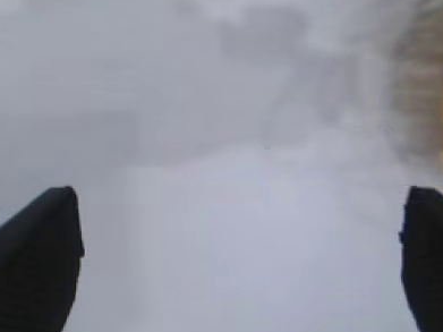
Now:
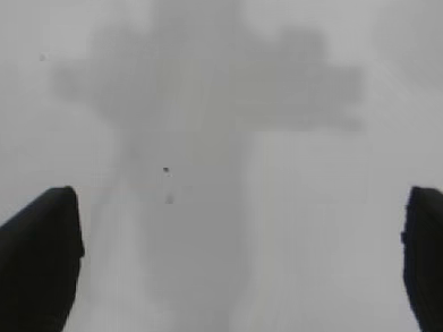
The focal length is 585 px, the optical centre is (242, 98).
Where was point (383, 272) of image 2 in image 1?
out of view
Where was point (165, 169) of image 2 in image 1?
out of view
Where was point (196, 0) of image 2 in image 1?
out of view
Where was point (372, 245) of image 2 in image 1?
out of view
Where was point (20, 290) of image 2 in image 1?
on the gripper
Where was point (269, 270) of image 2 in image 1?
out of view
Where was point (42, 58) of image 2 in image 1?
out of view
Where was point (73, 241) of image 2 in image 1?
on the gripper
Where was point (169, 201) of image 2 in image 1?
out of view
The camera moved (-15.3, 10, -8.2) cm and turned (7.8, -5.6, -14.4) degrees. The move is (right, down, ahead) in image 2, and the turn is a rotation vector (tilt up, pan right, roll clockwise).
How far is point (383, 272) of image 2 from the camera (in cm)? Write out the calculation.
Match in image 1: out of view, so can't triangulate
Estimated depth ≈ 34.7 cm
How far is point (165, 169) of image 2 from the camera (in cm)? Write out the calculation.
Match in image 1: out of view, so can't triangulate
Estimated depth ≈ 34.4 cm
